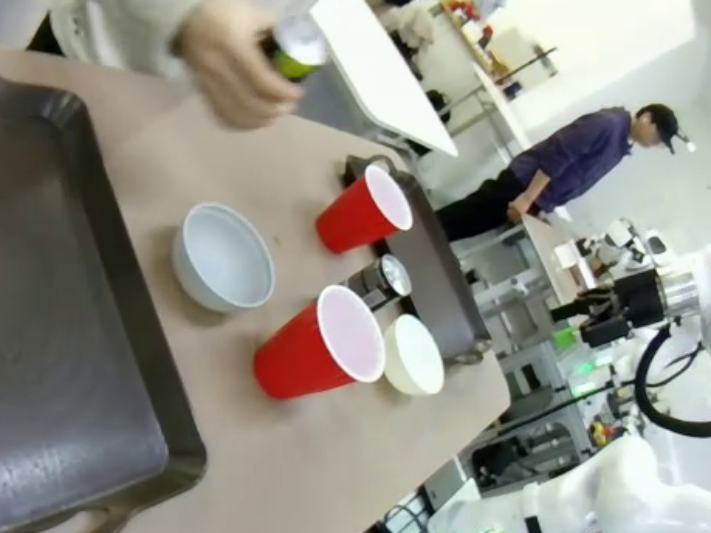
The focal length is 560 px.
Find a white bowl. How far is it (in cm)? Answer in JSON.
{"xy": [223, 264], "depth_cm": 57.2}
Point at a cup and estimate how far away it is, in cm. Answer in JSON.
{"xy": [329, 349], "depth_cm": 48.0}
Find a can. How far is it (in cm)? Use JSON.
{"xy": [295, 47], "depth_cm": 38.6}
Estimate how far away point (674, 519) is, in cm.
72.9
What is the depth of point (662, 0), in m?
2.909
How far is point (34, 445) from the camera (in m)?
0.356
